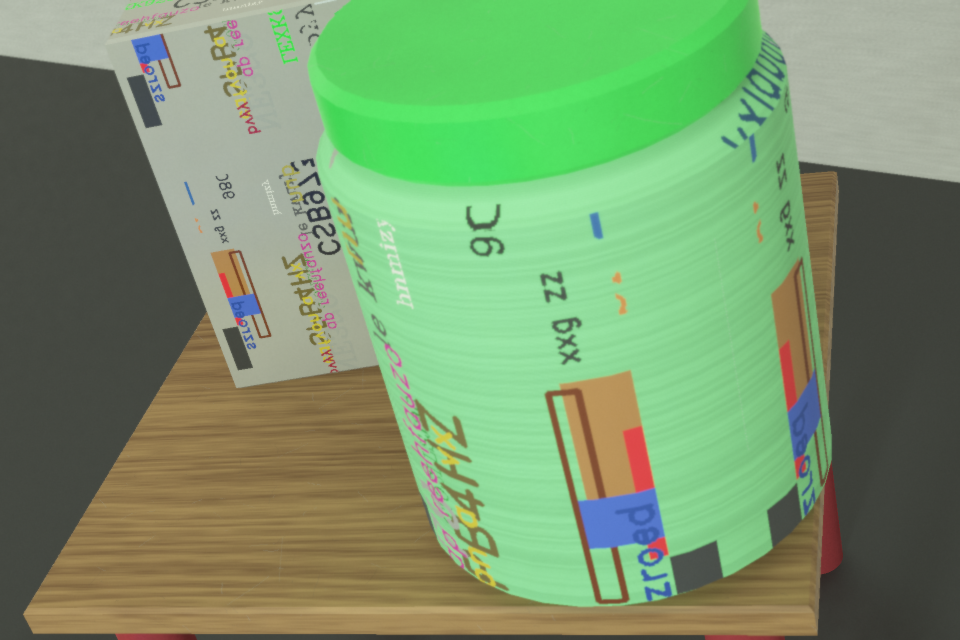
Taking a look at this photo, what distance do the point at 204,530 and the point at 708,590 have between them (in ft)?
0.390

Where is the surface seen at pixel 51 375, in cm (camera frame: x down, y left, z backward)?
(2.4, 18.8, -67.4)

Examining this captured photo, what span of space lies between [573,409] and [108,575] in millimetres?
133

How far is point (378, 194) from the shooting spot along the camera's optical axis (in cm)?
26.1

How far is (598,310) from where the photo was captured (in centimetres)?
25.5

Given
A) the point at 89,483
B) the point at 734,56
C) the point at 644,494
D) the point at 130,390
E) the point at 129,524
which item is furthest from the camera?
the point at 130,390

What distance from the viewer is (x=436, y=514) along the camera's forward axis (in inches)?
12.17

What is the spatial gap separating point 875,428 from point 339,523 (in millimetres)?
248

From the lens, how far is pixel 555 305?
0.836 ft

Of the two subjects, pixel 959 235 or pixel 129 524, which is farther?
pixel 959 235

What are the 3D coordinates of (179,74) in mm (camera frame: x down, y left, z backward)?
(-55, 68, -345)

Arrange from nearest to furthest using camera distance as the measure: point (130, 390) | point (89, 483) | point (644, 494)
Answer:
point (644, 494) < point (89, 483) < point (130, 390)

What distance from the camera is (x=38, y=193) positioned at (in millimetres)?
836

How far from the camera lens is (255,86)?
13.62 inches

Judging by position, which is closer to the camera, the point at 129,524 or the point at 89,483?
the point at 129,524

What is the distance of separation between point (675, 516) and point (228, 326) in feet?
0.478

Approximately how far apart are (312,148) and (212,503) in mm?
86

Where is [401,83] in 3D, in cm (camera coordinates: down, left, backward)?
(-3.9, 1.3, -25.4)

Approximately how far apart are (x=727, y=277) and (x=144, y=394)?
42.6 centimetres

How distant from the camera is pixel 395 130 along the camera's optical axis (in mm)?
249

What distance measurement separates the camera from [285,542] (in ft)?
1.115

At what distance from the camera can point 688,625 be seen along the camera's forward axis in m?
0.299
